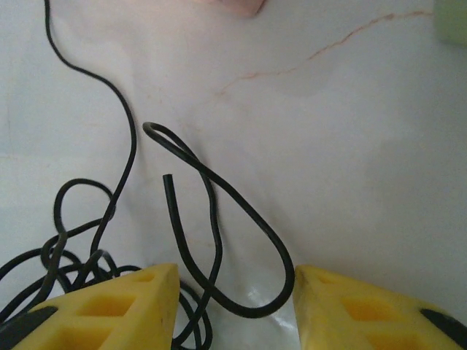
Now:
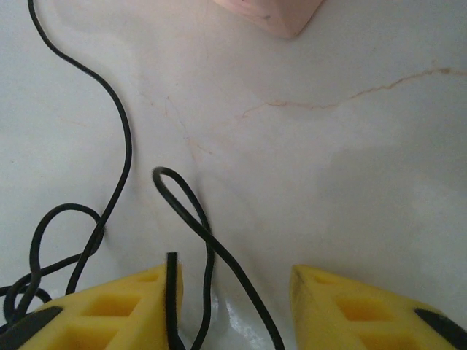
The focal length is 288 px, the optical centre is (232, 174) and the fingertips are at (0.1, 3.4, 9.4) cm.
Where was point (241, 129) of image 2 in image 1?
[221, 105]
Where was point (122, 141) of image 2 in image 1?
[128, 132]
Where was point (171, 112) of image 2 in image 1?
[164, 101]
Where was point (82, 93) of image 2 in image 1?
[95, 98]
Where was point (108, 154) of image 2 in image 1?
[118, 147]
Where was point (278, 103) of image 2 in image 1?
[249, 76]
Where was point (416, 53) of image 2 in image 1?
[361, 6]
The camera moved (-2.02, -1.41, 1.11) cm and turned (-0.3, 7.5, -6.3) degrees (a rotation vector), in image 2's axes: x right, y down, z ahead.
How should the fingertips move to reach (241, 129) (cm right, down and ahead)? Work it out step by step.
In image 1: (221, 105)
Lens distortion: small
Without the rotation = (221, 105) rotated by (0.3, -7.5, 6.3) degrees = (191, 100)
Disparity in x = 191 - 241 = -50 px
Pixels from centre = 191 - 232 = -41 px
Depth = (focal length × move right - pixels from centre × move ahead) / disparity = (288 × (-2.02) - (-41) × 1.11) / (-50) = (-581.76 - (-45.51)) / (-50) = -536.25 / (-50) = 10.7 cm
Right of the camera = (x - centre x) × depth / focal length = (241 - 232) × 10.7 / 288 = 0.3 cm
Down from the camera = (y - centre y) × depth / focal length = (129 - 174) × 10.7 / 288 = -1.7 cm
From the fingertips = (right, down, depth) - fingertips = (0.3, -1.7, 10.7) - (0.1, 3.4, 9.4) = (0.2, -5.1, 1.3) cm
If I closed now, would that point be between the fingertips? no
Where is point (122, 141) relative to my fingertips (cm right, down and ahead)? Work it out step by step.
In image 1: (128, 132)
Lens distortion: small
Without the rotation = (128, 132) rotated by (0.3, -7.5, 6.3) degrees = (89, 114)
Disparity in x = 89 - 122 = -33 px
Pixels from centre = 89 - 232 = -143 px
Depth = (focal length × move right - pixels from centre × move ahead) / disparity = (288 × (-2.02) - (-143) × 1.11) / (-33) = (-581.76 - (-158.73)) / (-33) = -423.03 / (-33) = 12.8 cm
Right of the camera = (x - centre x) × depth / focal length = (122 - 232) × 12.8 / 288 = -4.9 cm
Down from the camera = (y - centre y) × depth / focal length = (141 - 174) × 12.8 / 288 = -1.5 cm
From the fingertips = (right, down, depth) - fingertips = (-4.9, -1.5, 12.8) - (0.1, 3.4, 9.4) = (-5.0, -4.9, 3.4) cm
If I closed now, would that point be between the fingertips? no
